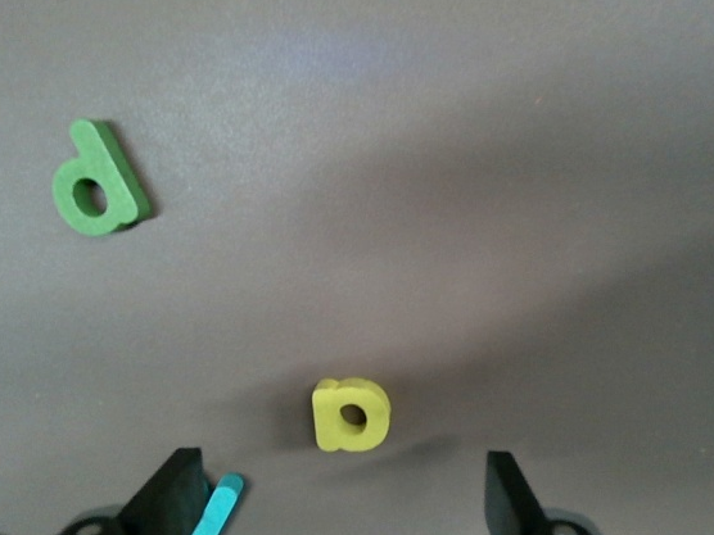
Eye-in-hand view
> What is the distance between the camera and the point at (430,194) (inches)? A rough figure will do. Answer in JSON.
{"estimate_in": 6}
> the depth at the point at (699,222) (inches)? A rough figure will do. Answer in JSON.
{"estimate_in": 6}
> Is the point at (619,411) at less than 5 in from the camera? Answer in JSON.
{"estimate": false}
